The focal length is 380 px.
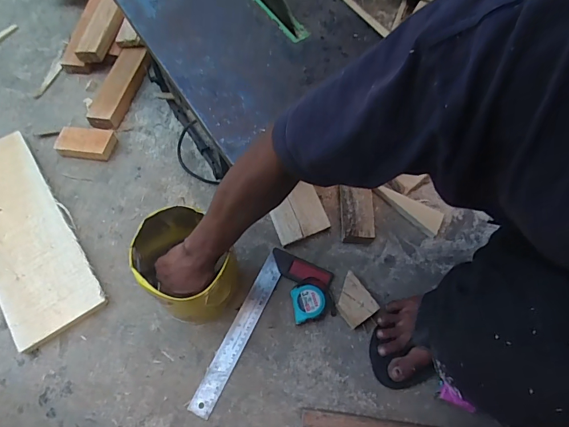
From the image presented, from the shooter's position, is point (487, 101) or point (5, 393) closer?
point (487, 101)

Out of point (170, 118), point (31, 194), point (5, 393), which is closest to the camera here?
point (5, 393)

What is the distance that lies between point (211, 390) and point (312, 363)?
167 millimetres

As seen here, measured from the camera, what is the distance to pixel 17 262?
26.28 inches

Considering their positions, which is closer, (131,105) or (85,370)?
(85,370)

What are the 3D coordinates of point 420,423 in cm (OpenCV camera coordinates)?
(20.9, 32.2, 58.2)

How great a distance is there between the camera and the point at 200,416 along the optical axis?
58.4 centimetres

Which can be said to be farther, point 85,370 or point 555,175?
point 85,370

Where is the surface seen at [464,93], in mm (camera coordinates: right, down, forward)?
(108, -72, 232)

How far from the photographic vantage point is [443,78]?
0.781 feet

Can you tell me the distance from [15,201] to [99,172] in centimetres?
15.8

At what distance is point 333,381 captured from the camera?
0.609 m

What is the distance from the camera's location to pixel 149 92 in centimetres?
86.4

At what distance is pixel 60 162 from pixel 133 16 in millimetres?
341

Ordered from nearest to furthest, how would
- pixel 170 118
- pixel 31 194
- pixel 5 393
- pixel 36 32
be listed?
pixel 5 393, pixel 31 194, pixel 170 118, pixel 36 32

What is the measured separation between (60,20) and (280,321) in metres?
0.924

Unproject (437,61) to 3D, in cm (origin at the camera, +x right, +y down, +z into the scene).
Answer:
(9.4, -9.3, 23.7)

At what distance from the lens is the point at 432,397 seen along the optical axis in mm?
593

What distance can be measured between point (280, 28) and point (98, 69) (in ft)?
1.682

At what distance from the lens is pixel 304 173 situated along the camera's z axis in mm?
390

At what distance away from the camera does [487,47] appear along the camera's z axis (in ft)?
0.700

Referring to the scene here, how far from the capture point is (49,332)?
24.51 inches

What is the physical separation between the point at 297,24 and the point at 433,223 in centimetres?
41.9
